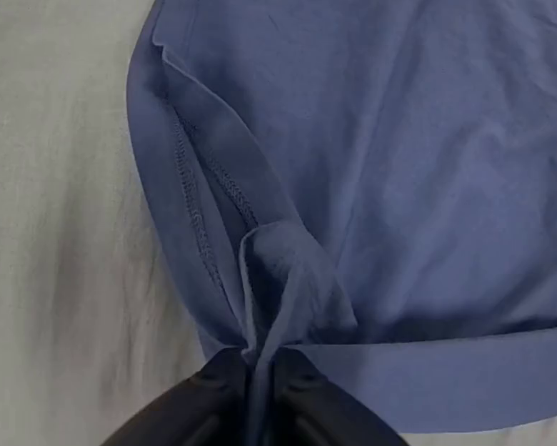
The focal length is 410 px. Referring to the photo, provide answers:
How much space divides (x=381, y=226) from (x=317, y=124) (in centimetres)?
5.7

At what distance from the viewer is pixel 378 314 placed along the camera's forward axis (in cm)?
17.1

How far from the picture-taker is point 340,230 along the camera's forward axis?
0.18 meters

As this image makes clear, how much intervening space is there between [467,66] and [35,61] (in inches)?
9.96

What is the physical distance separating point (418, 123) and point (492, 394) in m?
0.14

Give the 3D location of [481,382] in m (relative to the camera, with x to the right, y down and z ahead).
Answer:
(0.093, 0.075, 0.165)

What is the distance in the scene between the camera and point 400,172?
0.19 metres

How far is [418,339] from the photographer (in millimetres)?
174

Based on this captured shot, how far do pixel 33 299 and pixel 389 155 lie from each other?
0.570 feet

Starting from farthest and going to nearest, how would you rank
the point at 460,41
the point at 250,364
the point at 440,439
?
the point at 460,41 → the point at 440,439 → the point at 250,364

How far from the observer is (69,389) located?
0.447 ft

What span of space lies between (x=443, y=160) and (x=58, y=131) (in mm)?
191

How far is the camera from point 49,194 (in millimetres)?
155

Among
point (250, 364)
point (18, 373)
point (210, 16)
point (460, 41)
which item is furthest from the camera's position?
point (460, 41)

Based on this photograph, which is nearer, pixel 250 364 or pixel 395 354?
pixel 250 364

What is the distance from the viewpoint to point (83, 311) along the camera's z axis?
0.15m

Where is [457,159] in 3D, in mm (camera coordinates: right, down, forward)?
(96, -33, 201)

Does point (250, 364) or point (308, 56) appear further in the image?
point (308, 56)

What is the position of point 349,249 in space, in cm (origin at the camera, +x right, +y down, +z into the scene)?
(3.1, 1.2, 17.7)

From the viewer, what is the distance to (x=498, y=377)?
0.17 metres

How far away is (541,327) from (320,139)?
0.519 feet

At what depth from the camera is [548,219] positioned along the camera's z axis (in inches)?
8.14

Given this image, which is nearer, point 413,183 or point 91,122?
point 91,122
